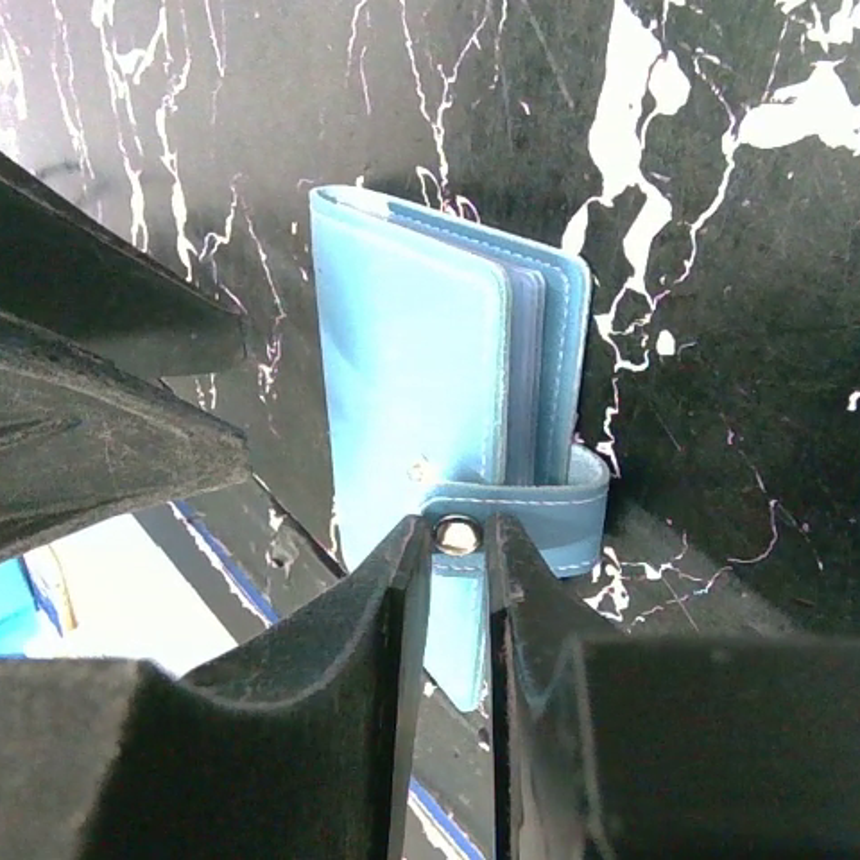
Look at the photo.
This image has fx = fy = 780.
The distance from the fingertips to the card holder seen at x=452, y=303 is 43 millimeters.
